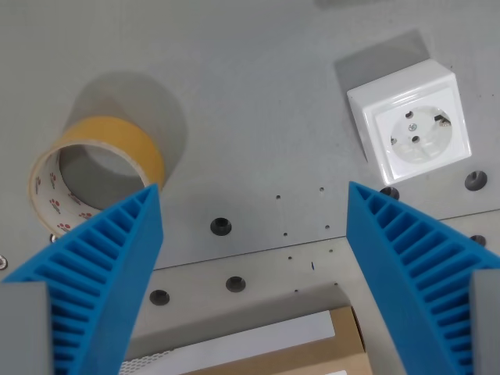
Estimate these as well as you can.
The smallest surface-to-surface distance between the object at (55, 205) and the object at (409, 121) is 5.7 inches.
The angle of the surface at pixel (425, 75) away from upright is 0 deg.
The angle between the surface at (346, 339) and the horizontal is 88 deg.
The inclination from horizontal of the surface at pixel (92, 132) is 89 deg.
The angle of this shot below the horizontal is 64 deg.
